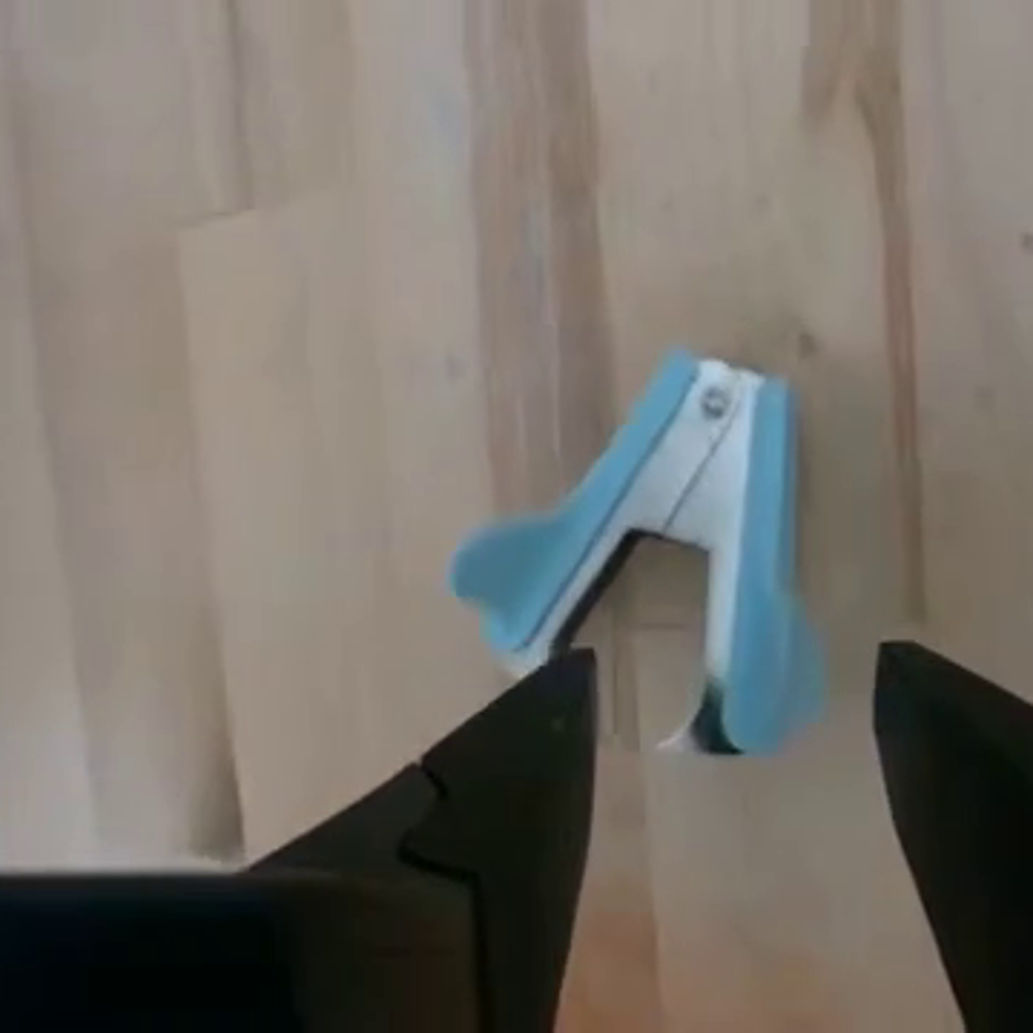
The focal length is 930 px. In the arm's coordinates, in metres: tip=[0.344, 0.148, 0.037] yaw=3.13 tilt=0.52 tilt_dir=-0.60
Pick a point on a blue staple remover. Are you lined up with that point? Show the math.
Blue staple remover: at (687, 483)
Going straight down, the gripper lands at: (786, 643)
Gap right in the image ~ -0.014 m
Gap up in the image ~ 0.022 m
Image right, in the arm's axes = (cos(yaw), sin(yaw)) = (cos(3.13), sin(3.13)) = (-1.000, 0.012)
Image up, in the arm's axes = (-sin(yaw), cos(yaw)) = (-0.012, -1.000)
Move = gap right * image right + gap up * image up = -0.014 * (-1.000, 0.012) + 0.022 * (-0.012, -1.000) = (0.014, -0.022) m
Target = tip + move = (0.344, 0.148) + (0.014, -0.022) = (0.358, 0.126) m
Distance to move = sqrt(0.014**2 + (-0.022)**2) = 0.026 m
Lined up (within 0.02 m)? 0.026 >= 0.02, so no
